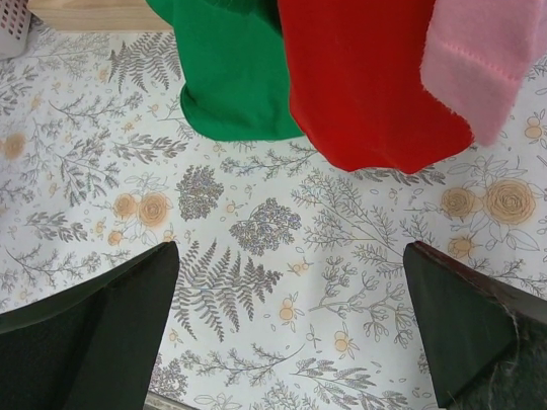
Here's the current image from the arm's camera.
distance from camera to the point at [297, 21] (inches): 6.4
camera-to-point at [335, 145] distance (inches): 10.5
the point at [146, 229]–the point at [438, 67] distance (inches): 15.2
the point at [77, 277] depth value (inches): 18.7
